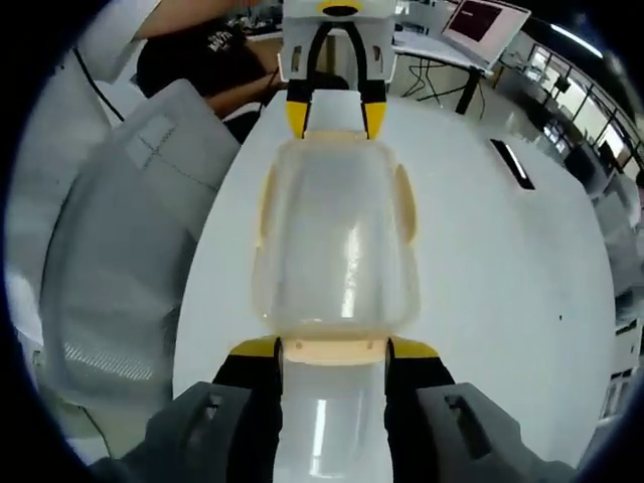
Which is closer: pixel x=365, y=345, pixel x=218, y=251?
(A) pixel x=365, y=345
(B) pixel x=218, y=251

A

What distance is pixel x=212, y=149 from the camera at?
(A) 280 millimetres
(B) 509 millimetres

A

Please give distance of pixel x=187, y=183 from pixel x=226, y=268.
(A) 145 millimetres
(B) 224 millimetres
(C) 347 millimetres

A

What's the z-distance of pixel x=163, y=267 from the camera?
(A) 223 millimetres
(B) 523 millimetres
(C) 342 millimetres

A

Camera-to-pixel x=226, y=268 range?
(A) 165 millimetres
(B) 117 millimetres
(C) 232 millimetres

C

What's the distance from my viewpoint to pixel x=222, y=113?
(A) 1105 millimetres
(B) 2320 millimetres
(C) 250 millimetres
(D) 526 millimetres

D

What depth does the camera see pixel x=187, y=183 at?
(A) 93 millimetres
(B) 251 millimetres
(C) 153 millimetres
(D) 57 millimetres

B

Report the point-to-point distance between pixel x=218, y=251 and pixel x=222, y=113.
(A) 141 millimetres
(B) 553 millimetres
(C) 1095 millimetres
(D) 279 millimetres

B

